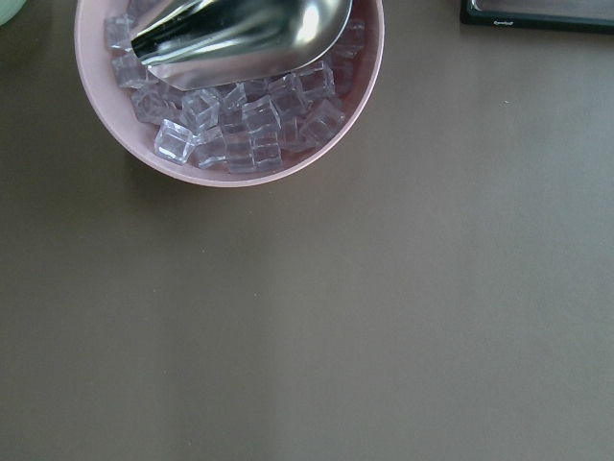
Is the spot at (153,131) more in the foreground than the spot at (138,340)? (yes/no)

Yes

Estimate the distance that separates the spot at (11,209) and the spot at (587,99).

About 499mm

Give me the range from the camera to the spot at (493,413).

About 371mm

Measure how far the spot at (153,131) and the spot at (493,413) are from each other.

About 354mm

Depth estimate for the spot at (221,240), please.

About 377mm

Work out how far the spot at (11,209) is from the camera's viewpoint.

About 382mm

How far into the scene is the spot at (62,136), counting from the camera?

About 381mm

